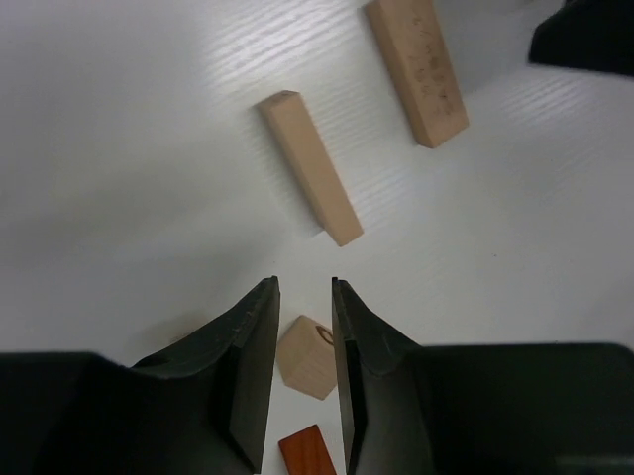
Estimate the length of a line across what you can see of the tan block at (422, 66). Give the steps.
Real size ≈ 2.8 cm
Endpoints: (392, 78), (449, 57)
Size in pixels = √((449 − 392)² + (78 − 57)²) = 61 px
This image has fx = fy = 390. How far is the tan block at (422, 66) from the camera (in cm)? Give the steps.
Depth = focal length × real size / size in pixels = 390 × 2.8 / 61 = 17.9 cm
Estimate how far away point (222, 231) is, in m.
0.195
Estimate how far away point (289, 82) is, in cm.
17.8
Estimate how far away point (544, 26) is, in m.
0.129
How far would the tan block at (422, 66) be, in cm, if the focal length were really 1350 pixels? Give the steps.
Depth = focal length × real size / size in pixels = 1350 × 2.8 / 61 = 62.0 cm
